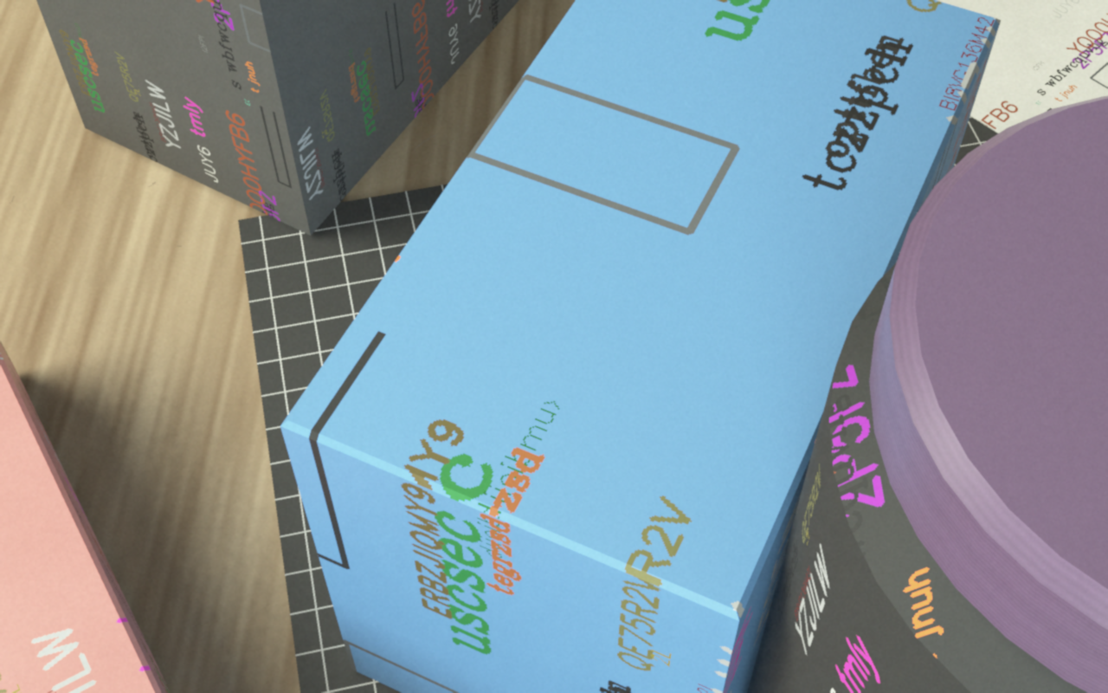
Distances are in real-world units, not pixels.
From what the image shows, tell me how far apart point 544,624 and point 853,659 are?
0.186ft

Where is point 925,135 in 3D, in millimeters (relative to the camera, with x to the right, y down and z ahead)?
(56, -32, 217)

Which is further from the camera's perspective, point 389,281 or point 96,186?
point 96,186

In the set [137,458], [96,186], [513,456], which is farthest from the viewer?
[96,186]

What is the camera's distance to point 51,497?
22.9cm

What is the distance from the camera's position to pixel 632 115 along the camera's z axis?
21.9 centimetres

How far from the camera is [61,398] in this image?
288 millimetres

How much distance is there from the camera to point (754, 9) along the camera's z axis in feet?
0.765

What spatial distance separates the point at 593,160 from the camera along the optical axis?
0.702 feet

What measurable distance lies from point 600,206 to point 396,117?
0.124 m

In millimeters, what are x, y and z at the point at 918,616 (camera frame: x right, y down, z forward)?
(35, 26, 137)

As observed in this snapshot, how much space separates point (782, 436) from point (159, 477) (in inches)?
5.49

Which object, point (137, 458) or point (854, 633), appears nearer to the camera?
point (854, 633)

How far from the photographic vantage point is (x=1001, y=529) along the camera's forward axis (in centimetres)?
12.3

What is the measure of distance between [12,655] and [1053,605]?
0.508 ft

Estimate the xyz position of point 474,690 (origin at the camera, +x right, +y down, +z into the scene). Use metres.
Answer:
(-0.013, 0.055, 0.232)

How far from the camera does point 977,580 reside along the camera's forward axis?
12.8 centimetres

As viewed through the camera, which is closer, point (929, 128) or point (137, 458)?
point (929, 128)

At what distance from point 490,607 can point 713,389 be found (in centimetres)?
4.5

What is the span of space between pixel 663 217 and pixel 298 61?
101 mm

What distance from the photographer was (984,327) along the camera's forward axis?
13.3cm

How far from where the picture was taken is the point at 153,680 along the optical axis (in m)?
0.212

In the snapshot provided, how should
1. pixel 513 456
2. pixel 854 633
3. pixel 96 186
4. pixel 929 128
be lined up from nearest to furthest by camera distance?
pixel 854 633 → pixel 513 456 → pixel 929 128 → pixel 96 186
